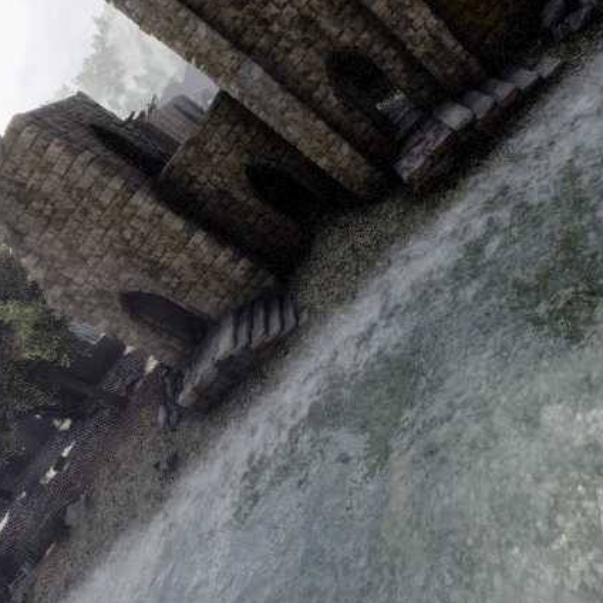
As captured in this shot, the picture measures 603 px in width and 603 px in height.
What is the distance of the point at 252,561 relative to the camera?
13755mm

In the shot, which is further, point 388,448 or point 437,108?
point 437,108

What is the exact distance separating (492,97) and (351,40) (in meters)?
5.06

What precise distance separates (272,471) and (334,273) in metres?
6.91

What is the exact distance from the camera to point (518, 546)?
8219 mm

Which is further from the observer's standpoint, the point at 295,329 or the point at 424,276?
the point at 295,329

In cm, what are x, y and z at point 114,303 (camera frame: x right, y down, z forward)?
(-726, -5, 1883)

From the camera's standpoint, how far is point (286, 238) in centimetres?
1903

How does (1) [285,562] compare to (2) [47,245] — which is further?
(2) [47,245]

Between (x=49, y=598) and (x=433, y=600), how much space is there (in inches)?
764

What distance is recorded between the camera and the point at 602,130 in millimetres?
10903

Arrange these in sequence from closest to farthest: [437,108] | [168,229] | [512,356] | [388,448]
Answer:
[512,356], [388,448], [437,108], [168,229]

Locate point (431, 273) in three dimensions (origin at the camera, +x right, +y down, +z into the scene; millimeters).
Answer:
(3980, -881, 13505)

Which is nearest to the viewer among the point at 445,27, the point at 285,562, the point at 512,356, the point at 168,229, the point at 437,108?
the point at 512,356

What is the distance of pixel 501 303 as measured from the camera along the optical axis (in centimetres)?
1104

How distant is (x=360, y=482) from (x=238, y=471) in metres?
5.60

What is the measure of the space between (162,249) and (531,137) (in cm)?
1345

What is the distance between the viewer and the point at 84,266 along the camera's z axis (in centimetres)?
1790

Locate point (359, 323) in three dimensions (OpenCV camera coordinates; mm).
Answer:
(1937, 653, 14998)

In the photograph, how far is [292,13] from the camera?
1371 cm

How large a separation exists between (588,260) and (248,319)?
12277mm

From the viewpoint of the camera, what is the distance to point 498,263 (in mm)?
11689

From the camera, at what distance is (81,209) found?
1669 cm
